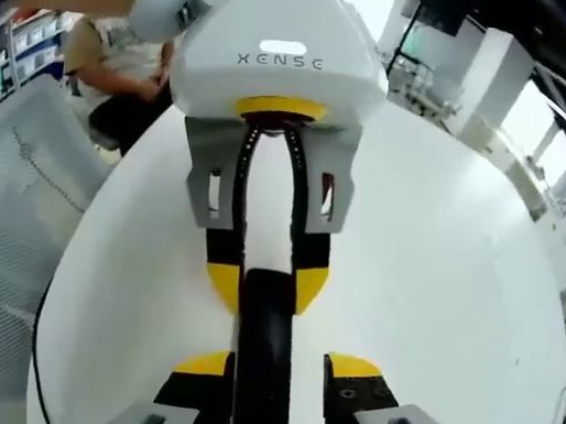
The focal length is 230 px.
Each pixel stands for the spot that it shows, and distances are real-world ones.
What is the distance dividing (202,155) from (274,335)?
119mm

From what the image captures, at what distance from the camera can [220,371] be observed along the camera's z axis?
7.7cm

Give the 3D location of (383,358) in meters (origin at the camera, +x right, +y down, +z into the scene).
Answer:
(0.088, 0.122, 0.157)

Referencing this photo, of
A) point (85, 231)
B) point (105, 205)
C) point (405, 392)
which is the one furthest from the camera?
point (105, 205)

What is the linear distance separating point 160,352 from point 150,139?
0.855 ft

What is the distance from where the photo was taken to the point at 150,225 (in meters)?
0.190

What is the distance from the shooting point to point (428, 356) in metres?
0.161

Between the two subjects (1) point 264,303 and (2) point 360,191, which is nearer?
(1) point 264,303

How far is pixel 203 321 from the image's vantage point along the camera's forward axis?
0.151 metres

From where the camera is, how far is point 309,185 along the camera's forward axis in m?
0.124

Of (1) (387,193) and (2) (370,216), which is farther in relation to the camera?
(1) (387,193)

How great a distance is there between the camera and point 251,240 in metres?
0.203

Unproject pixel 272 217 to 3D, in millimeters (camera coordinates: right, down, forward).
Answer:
(-10, 5, 224)

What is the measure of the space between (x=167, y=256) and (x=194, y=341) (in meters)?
0.075

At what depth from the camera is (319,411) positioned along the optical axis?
123mm

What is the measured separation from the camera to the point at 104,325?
4.94 inches

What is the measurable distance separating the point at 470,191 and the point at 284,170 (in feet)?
1.410

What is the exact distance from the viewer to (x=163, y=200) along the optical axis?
209 millimetres

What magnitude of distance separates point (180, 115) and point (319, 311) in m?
0.330

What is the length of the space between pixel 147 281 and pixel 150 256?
2.3 cm

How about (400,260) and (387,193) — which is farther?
(387,193)

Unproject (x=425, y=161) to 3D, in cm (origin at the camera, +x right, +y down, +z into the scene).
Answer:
(28.2, -10.9, 39.3)

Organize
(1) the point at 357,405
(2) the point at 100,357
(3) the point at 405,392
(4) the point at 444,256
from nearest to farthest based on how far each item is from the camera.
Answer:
(1) the point at 357,405 → (2) the point at 100,357 → (3) the point at 405,392 → (4) the point at 444,256
